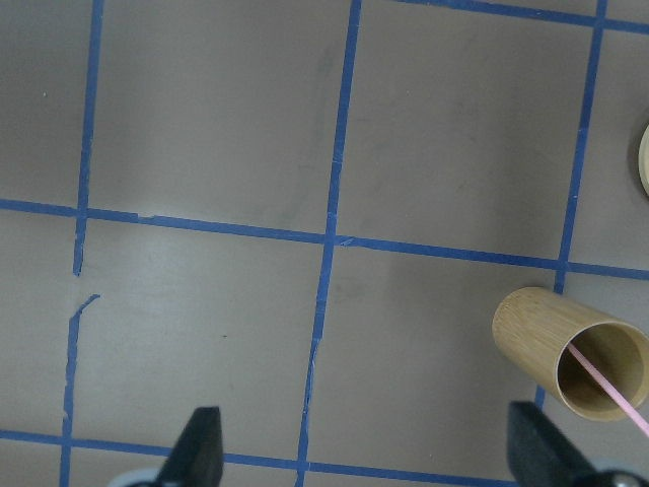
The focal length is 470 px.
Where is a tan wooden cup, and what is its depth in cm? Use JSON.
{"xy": [537, 322], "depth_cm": 40.3}
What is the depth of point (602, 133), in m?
0.47
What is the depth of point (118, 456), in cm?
49.0
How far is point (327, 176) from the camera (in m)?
0.47
